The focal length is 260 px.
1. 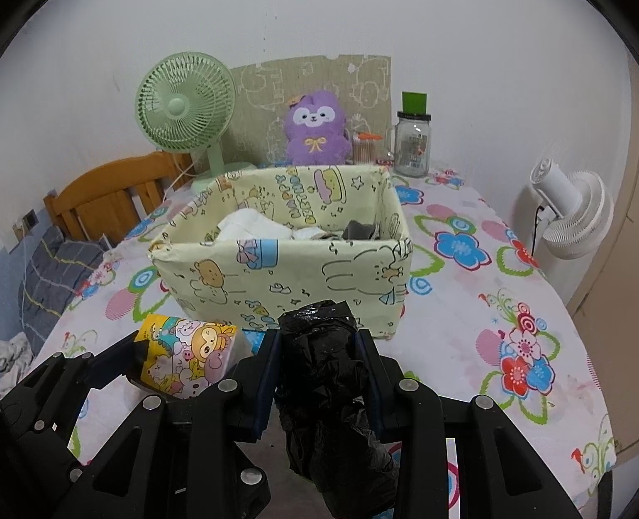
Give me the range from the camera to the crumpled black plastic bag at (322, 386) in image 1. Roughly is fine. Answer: 9 cm
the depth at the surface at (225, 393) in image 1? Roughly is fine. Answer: 7 cm
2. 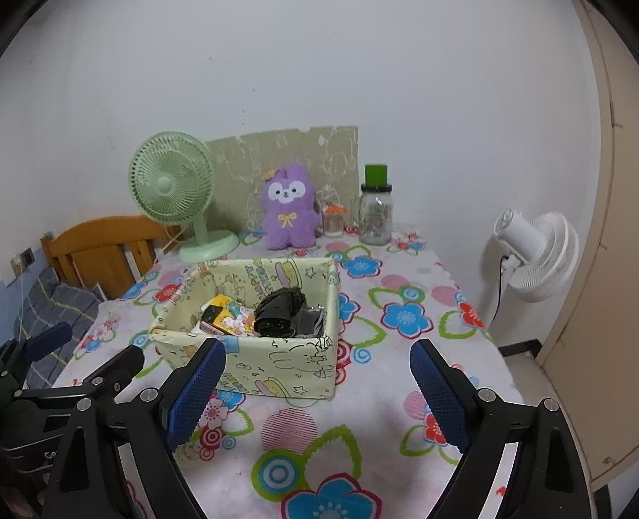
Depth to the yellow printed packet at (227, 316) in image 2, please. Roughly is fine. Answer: 28 cm
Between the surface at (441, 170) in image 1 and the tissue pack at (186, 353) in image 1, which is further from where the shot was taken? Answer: The surface at (441, 170) in image 1
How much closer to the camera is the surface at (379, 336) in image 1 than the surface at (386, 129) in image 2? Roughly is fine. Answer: 40 cm
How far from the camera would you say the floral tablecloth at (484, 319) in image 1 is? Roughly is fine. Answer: 20 cm
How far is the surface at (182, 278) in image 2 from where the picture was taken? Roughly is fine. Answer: 51 cm
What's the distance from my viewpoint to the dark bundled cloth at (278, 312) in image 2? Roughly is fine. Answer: 26 cm
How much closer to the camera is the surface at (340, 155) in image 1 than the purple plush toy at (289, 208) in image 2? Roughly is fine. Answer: 8 cm
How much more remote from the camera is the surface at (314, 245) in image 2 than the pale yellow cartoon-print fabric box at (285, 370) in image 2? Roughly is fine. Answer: 39 cm
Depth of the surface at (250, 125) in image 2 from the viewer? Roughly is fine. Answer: 60 cm
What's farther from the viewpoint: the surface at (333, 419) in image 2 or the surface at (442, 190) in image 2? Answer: The surface at (442, 190) in image 2
